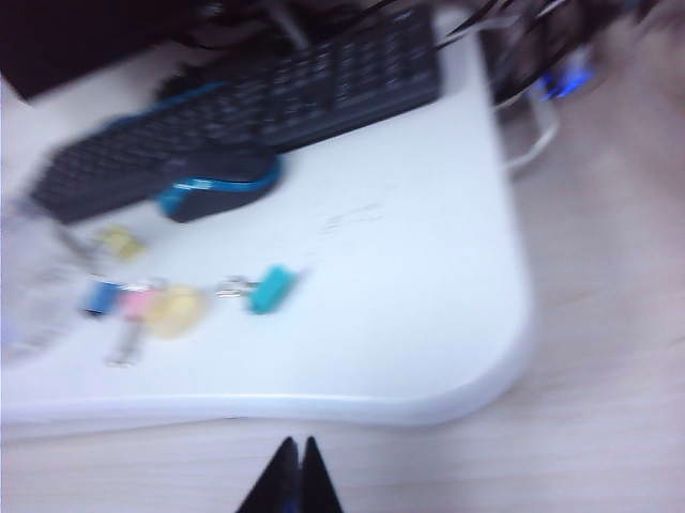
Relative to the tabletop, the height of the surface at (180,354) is 0 mm.
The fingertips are 74 mm off the tabletop.
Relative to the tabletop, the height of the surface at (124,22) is 110 mm.
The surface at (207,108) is 29 mm above the tabletop.
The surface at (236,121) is 24 mm above the tabletop.
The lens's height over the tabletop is 155 mm.
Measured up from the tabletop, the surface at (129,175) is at 22 mm.
